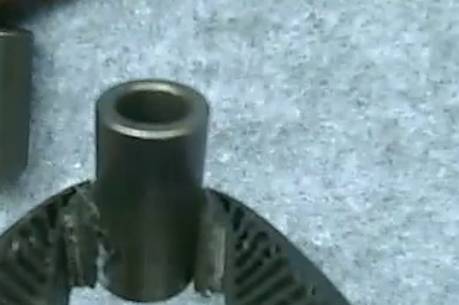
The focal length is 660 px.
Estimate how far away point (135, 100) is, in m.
0.12
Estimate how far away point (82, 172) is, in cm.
16.7
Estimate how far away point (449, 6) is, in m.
0.16
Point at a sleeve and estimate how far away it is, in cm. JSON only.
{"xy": [148, 166], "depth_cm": 10.6}
